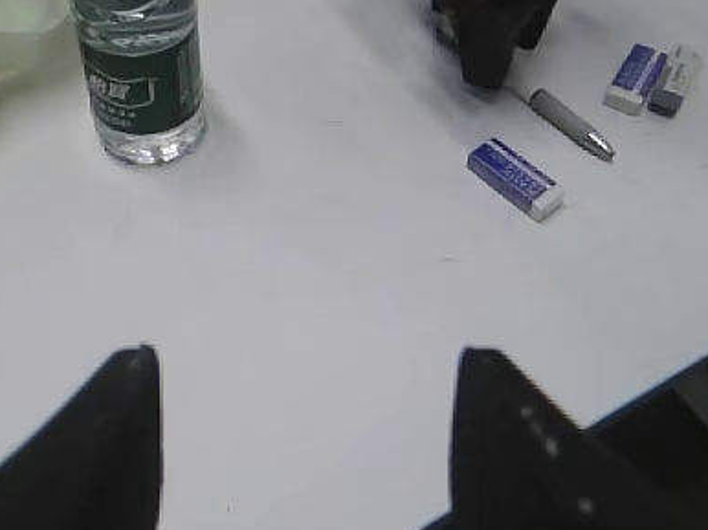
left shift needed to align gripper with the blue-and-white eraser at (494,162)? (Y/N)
N
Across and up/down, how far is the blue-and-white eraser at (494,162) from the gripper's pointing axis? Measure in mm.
Right by 104 mm, down by 88 mm
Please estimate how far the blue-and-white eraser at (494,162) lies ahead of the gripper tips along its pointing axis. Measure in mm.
~339 mm
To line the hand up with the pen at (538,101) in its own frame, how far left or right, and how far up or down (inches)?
Right by 5.4 in, down by 2.8 in
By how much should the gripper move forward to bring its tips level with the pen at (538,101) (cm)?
~38.8 cm
